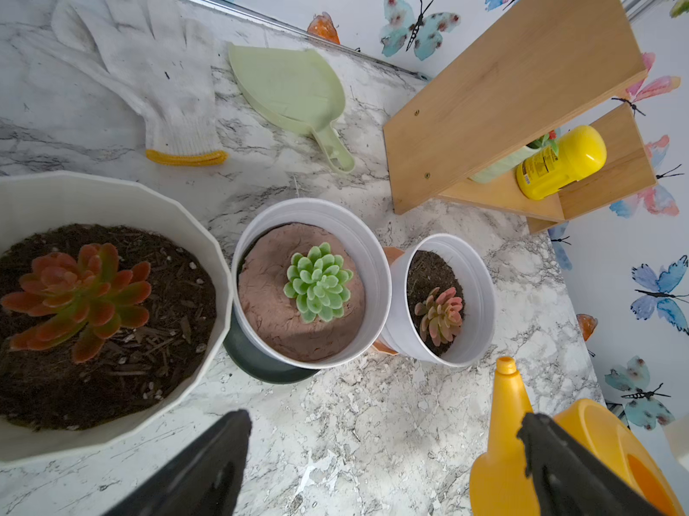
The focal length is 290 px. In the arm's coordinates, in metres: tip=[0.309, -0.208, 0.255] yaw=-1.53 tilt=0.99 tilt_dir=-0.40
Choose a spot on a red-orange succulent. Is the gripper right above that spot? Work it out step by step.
Red-orange succulent: at (79, 299)
Going straight down, the gripper lands at: (252, 403)
Gap right in the picture ≈ -0.119 m
Gap up in the picture ≈ 0.056 m
Picture right, in the arm's axes = (cos(yaw), sin(yaw)) = (cos(-1.53), sin(-1.53)) = (0.041, -0.999)
Picture up, in the arm's axes = (-sin(yaw), cos(yaw)) = (0.999, 0.041)
Move = gap right × picture right + gap up × picture up = -0.119 × (0.041, -0.999) + 0.056 × (0.999, 0.041) = (0.051, 0.121) m
New position = tip + move = (0.309, -0.208) + (0.051, 0.121) = (0.360, -0.087) m
Distance to move = √(0.051² + 0.121²) = 0.131 m
Lined up (within 0.02 m)? 0.131 ≥ 0.02, so no
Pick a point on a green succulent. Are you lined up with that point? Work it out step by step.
Green succulent: at (318, 281)
Going straight down, the gripper lands at: (252, 403)
Gap right in the picture ≈ 0.015 m
Gap up in the picture ≈ 0.085 m
Picture right, in the arm's axes = (cos(yaw), sin(yaw)) = (cos(-1.53), sin(-1.53)) = (0.041, -0.999)
Picture up, in the arm's axes = (-sin(yaw), cos(yaw)) = (0.999, 0.041)
Move = gap right × picture right + gap up × picture up = 0.015 × (0.041, -0.999) + 0.085 × (0.999, 0.041) = (0.086, -0.011) m
New position = tip + move = (0.309, -0.208) + (0.086, -0.011) = (0.395, -0.219) m
Distance to move = √(0.086² + (-0.011)²) = 0.087 m
Lined up (within 0.02 m)? 0.087 ≥ 0.02, so no
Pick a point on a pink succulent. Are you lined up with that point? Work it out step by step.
Pink succulent: at (439, 315)
Going straight down, the gripper lands at: (252, 403)
Gap right in the picture ≈ 0.156 m
Gap up in the picture ≈ 0.079 m
Picture right, in the arm's axes = (cos(yaw), sin(yaw)) = (cos(-1.53), sin(-1.53)) = (0.041, -0.999)
Picture up, in the arm's axes = (-sin(yaw), cos(yaw)) = (0.999, 0.041)
Move = gap right × picture right + gap up × picture up = 0.156 × (0.041, -0.999) + 0.079 × (0.999, 0.041) = (0.085, -0.153) m
New position = tip + move = (0.309, -0.208) + (0.085, -0.153) = (0.394, -0.361) m
Distance to move = √(0.085² + (-0.153)²) = 0.175 m
Lined up (within 0.02 m)? 0.175 ≥ 0.02, so no
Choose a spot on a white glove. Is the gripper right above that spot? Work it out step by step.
White glove: at (146, 68)
Going straight down, the gripper lands at: (252, 403)
Gap right in the picture ≈ -0.156 m
Gap up in the picture ≈ 0.303 m
Picture right, in the arm's axes = (cos(yaw), sin(yaw)) = (cos(-1.53), sin(-1.53)) = (0.041, -0.999)
Picture up, in the arm's axes = (-sin(yaw), cos(yaw)) = (0.999, 0.041)
Move = gap right × picture right + gap up × picture up = -0.156 × (0.041, -0.999) + 0.303 × (0.999, 0.041) = (0.296, 0.168) m
New position = tip + move = (0.309, -0.208) + (0.296, 0.168) = (0.605, -0.040) m
Distance to move = √(0.296² + 0.168²) = 0.340 m
Lined up (within 0.02 m)? 0.340 ≥ 0.02, so no
